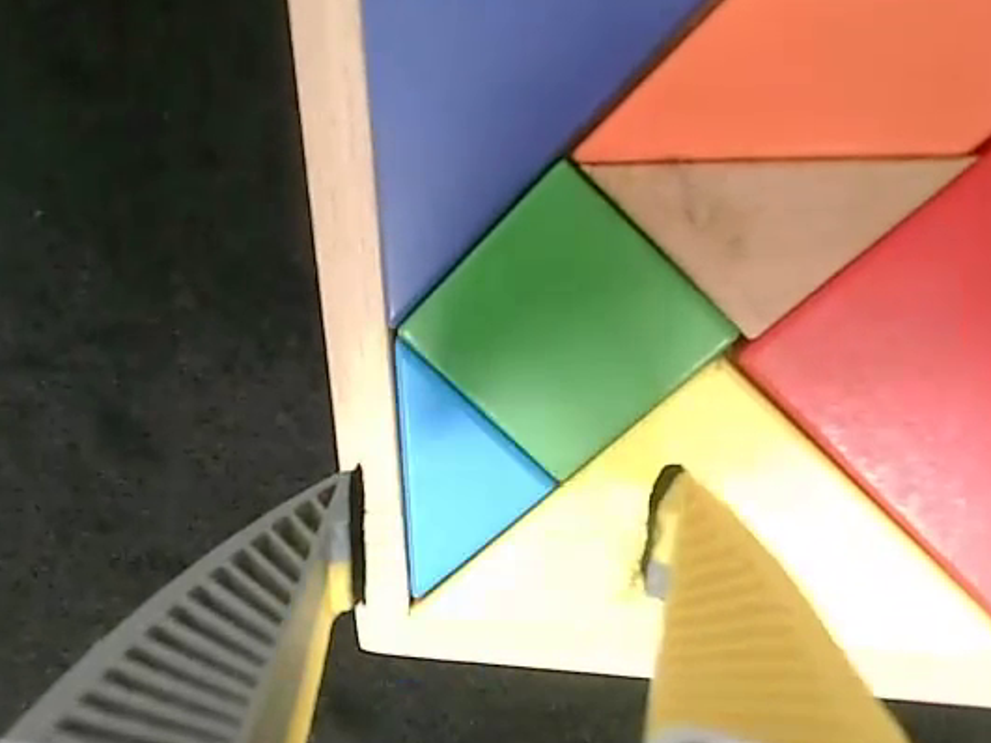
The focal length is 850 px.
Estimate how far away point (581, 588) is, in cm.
14.5
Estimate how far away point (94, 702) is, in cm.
8.2
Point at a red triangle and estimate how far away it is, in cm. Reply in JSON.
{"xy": [911, 400], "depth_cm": 12.1}
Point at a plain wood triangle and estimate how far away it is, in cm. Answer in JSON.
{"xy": [771, 221], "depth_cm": 11.6}
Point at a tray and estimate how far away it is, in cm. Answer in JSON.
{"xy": [321, 211], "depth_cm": 12.9}
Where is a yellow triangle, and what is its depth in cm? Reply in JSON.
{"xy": [613, 588], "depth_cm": 14.4}
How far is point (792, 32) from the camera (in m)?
0.107
